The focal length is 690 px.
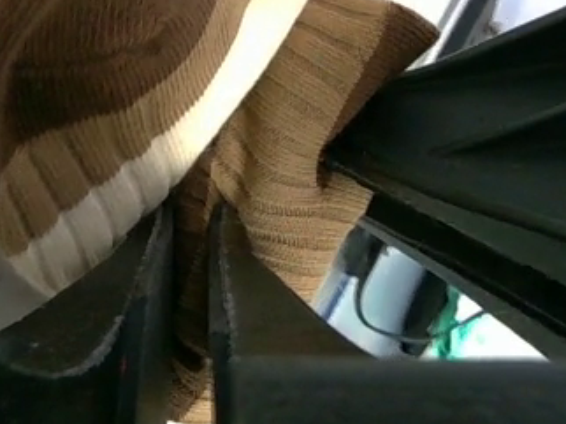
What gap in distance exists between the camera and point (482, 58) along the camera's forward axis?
15.1 cm

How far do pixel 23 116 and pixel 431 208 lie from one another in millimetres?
79

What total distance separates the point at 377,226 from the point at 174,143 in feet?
0.20

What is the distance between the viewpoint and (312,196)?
147 millimetres

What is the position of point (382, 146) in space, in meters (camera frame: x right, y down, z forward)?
(0.020, -0.014, 0.145)

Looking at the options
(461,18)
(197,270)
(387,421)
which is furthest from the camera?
(461,18)

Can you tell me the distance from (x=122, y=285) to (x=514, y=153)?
0.08 metres

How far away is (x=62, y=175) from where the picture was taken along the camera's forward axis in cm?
10.6

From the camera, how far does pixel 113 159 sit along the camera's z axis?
110 millimetres

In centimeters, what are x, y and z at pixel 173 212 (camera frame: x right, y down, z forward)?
(-2.1, 0.0, 13.2)

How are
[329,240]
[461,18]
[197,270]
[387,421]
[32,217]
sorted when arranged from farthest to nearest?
[461,18], [329,240], [197,270], [32,217], [387,421]

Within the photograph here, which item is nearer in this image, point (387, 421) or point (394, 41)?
point (387, 421)

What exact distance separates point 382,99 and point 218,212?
48mm

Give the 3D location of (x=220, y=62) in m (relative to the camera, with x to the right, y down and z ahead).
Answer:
(-0.011, -0.026, 0.118)

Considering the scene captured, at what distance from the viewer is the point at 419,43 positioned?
5.82 inches

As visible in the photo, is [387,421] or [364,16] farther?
[364,16]

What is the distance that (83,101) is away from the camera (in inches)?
4.13

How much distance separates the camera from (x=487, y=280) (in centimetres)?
14.6

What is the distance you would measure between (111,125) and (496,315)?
0.291 feet

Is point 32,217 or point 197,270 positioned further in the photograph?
point 197,270

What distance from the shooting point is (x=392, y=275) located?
559 millimetres

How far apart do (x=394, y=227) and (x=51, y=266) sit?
0.08m

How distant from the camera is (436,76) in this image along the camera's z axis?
0.504ft
